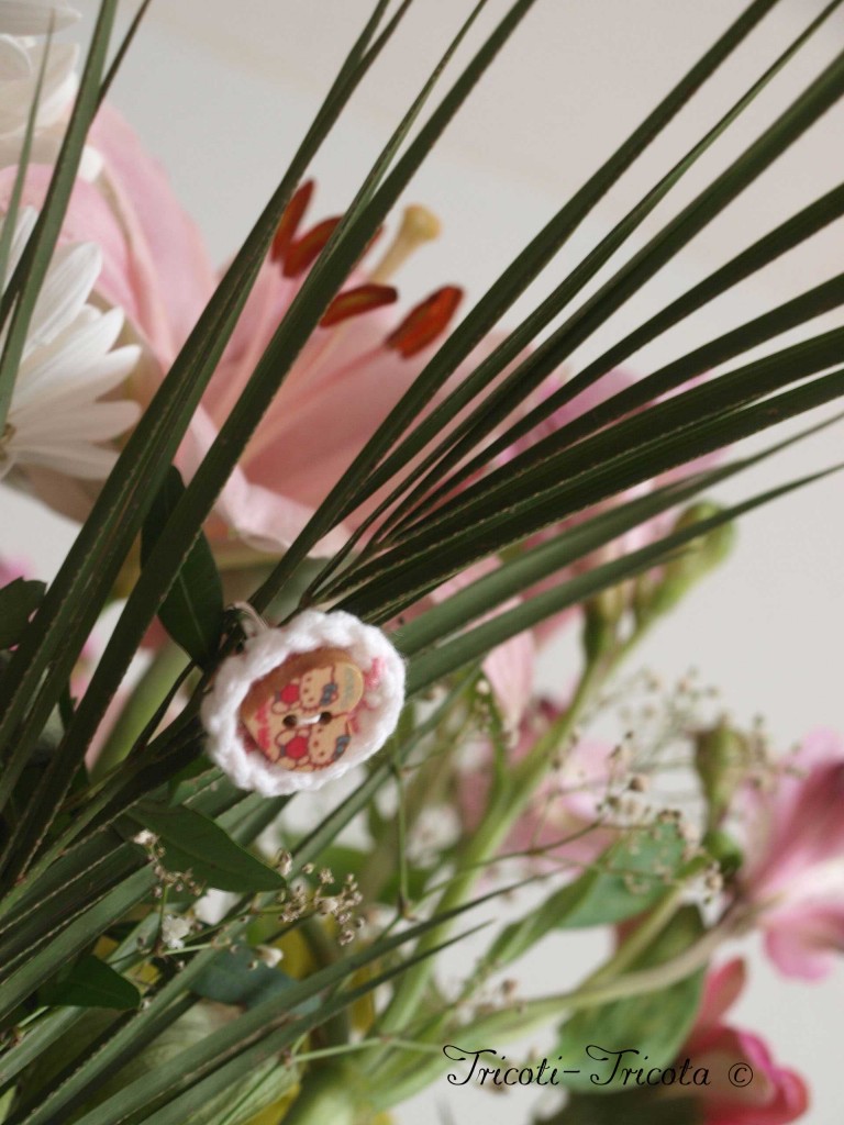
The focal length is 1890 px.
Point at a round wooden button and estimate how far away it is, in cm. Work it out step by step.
Pixel: (303, 709)
Edges: (265, 756), (350, 657)
Apparent span = √((350 − 265)² + (756 − 657)²) = 130 px
Actual span ≈ 1.8 cm
Depth = focal length × actual span / apparent span = 1890 × 1.8 / 130 = 26.2 cm
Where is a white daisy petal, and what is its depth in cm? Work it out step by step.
Pixel: (70, 353)
Edges: (20, 390), (122, 311)
Apparent span = √((122 − 20)² + (390 − 311)²) = 129 px
Actual span ≈ 2.2 cm
Depth = focal length × actual span / apparent span = 1890 × 2.2 / 129 = 32.2 cm
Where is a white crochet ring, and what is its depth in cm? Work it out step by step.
Pixel: (293, 650)
Edges: (211, 756), (392, 648)
Apparent span = √((392 − 211)² + (756 − 648)²) = 211 px
Actual span ≈ 2.9 cm
Depth = focal length × actual span / apparent span = 1890 × 2.9 / 211 = 26.0 cm
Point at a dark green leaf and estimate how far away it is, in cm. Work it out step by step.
Pixel: (188, 582)
Edges: (170, 468), (206, 664)
Apparent span = √((206 − 170)² + (664 − 468)²) = 199 px
Actual span ≈ 2.9 cm
Depth = focal length × actual span / apparent span = 1890 × 2.9 / 199 = 27.5 cm
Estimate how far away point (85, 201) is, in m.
0.361
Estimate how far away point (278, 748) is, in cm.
26.3
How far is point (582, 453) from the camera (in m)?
0.263
